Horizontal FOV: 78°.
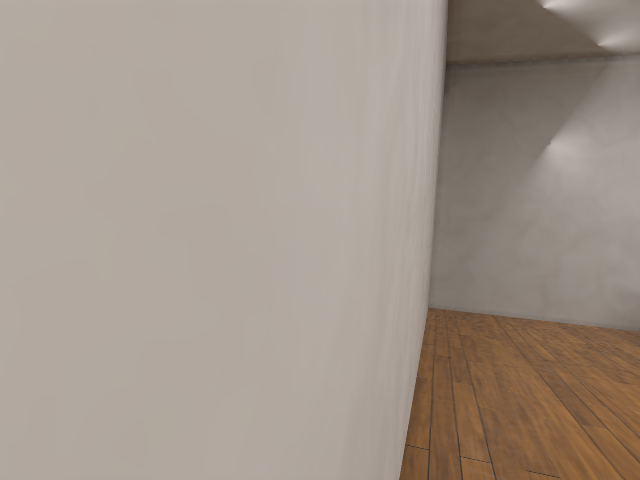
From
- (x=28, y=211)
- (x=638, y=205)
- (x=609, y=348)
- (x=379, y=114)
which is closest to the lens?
(x=28, y=211)

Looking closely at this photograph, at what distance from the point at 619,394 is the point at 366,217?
2.675m

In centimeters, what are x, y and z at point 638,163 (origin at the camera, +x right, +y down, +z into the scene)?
(356.8, -85.7, 443.5)

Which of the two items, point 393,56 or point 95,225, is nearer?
point 95,225

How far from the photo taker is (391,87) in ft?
1.643

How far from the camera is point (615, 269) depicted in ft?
14.691

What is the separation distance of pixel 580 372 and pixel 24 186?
10.751 feet

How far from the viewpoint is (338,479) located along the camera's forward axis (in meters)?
0.352

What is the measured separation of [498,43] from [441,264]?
103.11 inches

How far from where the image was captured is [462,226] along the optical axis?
495.5 centimetres

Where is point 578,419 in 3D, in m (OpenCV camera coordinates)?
(1.227, 0.852, 1.879)

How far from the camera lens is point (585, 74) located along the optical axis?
4.602 meters

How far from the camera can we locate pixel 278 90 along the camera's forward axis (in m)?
0.171

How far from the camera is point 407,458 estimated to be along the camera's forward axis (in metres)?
1.425

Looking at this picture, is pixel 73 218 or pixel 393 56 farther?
pixel 393 56

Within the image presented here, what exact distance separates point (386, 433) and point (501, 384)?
1.857 m

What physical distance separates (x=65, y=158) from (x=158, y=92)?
0.108 feet

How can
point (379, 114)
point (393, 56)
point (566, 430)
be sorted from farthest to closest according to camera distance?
1. point (566, 430)
2. point (393, 56)
3. point (379, 114)

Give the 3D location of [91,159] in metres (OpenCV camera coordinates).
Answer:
(-0.048, -0.017, 0.083)

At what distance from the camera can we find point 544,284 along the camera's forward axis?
15.353 ft

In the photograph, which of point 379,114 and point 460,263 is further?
point 460,263

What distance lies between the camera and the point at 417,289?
1.636 meters

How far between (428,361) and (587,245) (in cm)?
311.9
